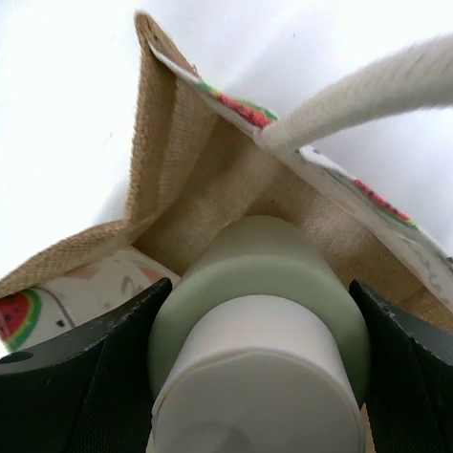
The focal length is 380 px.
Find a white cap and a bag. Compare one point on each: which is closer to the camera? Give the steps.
White cap: at (256, 387), depth: about 7.7 cm
Bag: at (207, 169), depth: about 27.8 cm
Depths: 7.7 < 27.8
Answer: white cap
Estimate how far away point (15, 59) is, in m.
0.27
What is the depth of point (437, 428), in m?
0.07
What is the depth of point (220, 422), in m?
0.08
